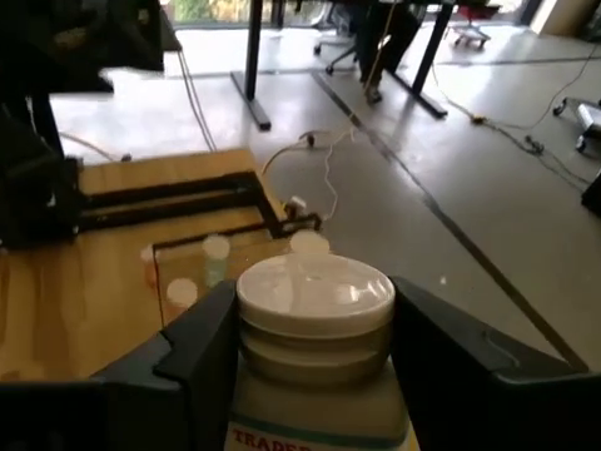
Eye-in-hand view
**Question:** Pick the farther one: the cap at (314, 301) or pixel (468, 165). Answer in a sentence.
**Answer:** Of the cap at (314, 301) and pixel (468, 165), the one sitting further away is pixel (468, 165).

**Question:** the depth at pixel (301, 79) in cm? Round it. Answer in a sentence.
**Answer:** From the look of it, pixel (301, 79) is 307 cm from the camera.

**Question:** I'd like to know the distance between the cap at (314, 301) and pixel (589, 80). In cm, please. Round it. Answer in a sentence.
**Answer:** A straight line from the cap at (314, 301) to pixel (589, 80) would be 472 cm long.

